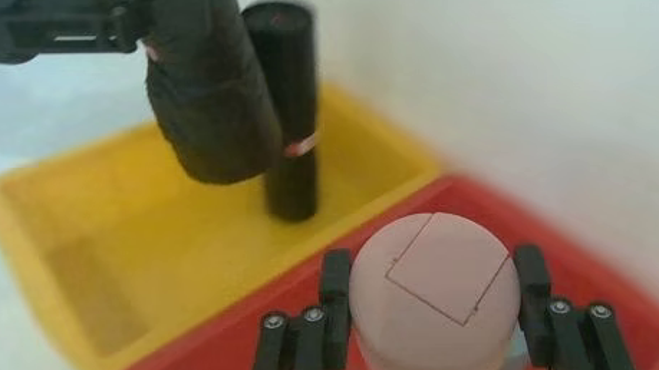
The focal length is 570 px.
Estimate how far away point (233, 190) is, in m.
0.441
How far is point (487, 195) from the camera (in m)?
0.369
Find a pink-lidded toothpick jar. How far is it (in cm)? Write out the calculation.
Location: (435, 281)
Opposite edges: (349, 300), (518, 295)
Apparent size = sqrt((518 - 349)^2 + (300 - 295)^2) = 169 px
True size: about 4.5 cm
Distance from the camera = focal length * true size / apparent size = 570 * 4.5 / 169 = 15.2 cm
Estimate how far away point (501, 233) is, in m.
0.354
